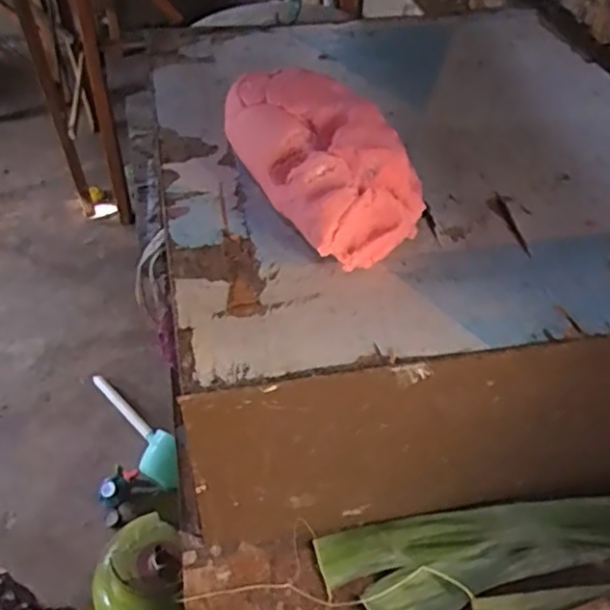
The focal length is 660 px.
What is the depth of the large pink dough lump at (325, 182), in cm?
57.8
